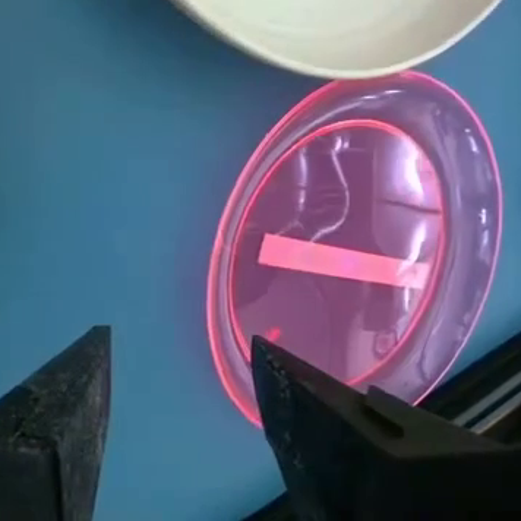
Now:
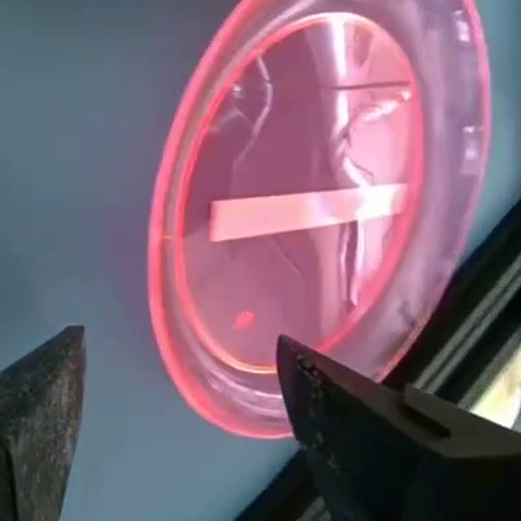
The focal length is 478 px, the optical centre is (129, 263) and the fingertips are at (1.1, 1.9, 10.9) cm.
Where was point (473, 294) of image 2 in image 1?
[492, 380]
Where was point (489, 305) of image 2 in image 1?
[506, 395]
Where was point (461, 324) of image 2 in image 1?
[476, 404]
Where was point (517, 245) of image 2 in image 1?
out of view
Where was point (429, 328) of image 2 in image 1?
[442, 394]
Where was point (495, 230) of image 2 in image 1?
[520, 334]
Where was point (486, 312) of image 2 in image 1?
[502, 402]
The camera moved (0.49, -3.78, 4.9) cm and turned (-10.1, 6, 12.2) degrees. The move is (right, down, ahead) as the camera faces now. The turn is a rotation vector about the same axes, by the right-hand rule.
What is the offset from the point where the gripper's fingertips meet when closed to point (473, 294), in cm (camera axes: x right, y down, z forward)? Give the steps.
Same point in image 1: (492, 380)
Lens distortion: small
Corrected for the turn = (492, 380) rotated by (10.1, -6, -12.2) degrees = (421, 222)
Parallax in y = 222 - 294 = -72 px
Pixels from centre = 222 - 263 = -41 px
Depth = (focal length * move down - pixels from centre * move ahead) / parallax = (478 * (-3.78) - (-41) * 4.9) / (-72) = (-1806.84 - (-200.9)) / (-72) = -1605.94 / (-72) = 22.3 cm
Right of the camera ≈ 16.2 cm
Down from the camera ≈ 1.5 cm
Offset = (right, down, depth) - fingertips = (16.2, 1.5, 22.3) - (1.1, 1.9, 10.9) = (15.1, -0.4, 11.4) cm
Between the fingers? no
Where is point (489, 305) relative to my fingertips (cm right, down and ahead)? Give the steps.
Same point in image 1: (506, 395)
Lens distortion: small
Corrected for the turn = (506, 395) rotated by (10.1, -6, -12.2) degrees = (434, 233)
Parallax in y = 233 - 305 = -72 px
Pixels from centre = 233 - 263 = -30 px
Depth = (focal length * move down - pixels from centre * move ahead) / parallax = (478 * (-3.78) - (-30) * 4.9) / (-72) = (-1806.84 - (-147)) / (-72) = -1659.84 / (-72) = 23.1 cm
Right of the camera ≈ 17.7 cm
Down from the camera ≈ 2.0 cm
Offset = (right, down, depth) - fingertips = (17.7, 2.0, 23.1) - (1.1, 1.9, 10.9) = (16.6, 0.1, 12.2) cm
Between the fingers? no
